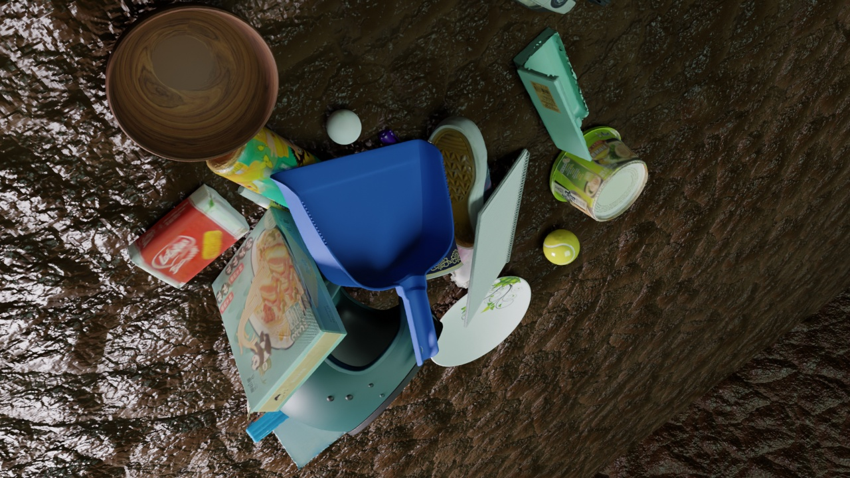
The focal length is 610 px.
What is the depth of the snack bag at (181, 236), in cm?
69.5
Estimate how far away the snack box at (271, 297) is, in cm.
71.0
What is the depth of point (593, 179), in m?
0.95
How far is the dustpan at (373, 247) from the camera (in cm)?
71.7
